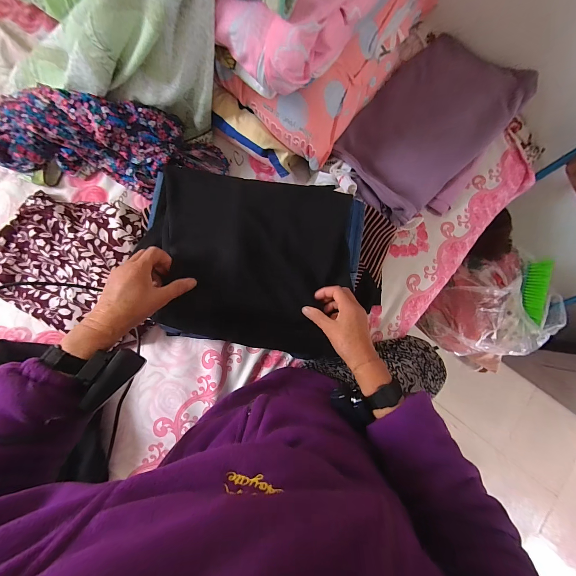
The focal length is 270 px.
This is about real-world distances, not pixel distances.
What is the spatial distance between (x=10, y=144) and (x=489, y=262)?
1.124 meters

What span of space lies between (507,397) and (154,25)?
1.826m

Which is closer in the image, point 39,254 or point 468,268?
point 39,254

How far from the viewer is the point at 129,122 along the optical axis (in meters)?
0.455

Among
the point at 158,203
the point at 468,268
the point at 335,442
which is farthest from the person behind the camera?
the point at 468,268

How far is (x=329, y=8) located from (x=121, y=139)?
378 mm

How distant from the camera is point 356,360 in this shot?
374 mm

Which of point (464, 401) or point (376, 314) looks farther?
point (464, 401)

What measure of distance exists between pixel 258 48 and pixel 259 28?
1.8cm

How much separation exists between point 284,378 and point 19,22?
34.18 inches

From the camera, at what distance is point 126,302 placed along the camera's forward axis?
1.062 feet

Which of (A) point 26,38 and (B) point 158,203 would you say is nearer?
(B) point 158,203

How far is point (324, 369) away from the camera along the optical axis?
1.602ft

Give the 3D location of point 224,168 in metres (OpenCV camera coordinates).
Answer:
(-0.132, -0.248, 0.554)

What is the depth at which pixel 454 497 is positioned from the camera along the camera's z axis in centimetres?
28.0

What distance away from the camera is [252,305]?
439mm

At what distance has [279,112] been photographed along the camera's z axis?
1.538ft

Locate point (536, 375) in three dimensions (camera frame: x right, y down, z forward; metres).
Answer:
(1.301, 0.458, 1.397)

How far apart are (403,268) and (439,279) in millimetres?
90

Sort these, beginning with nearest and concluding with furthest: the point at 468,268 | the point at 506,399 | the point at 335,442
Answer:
the point at 335,442 → the point at 468,268 → the point at 506,399

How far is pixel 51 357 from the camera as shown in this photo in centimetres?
28.0

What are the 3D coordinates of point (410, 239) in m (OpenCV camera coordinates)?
(0.273, -0.109, 0.594)

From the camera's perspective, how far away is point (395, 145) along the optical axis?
0.588 m
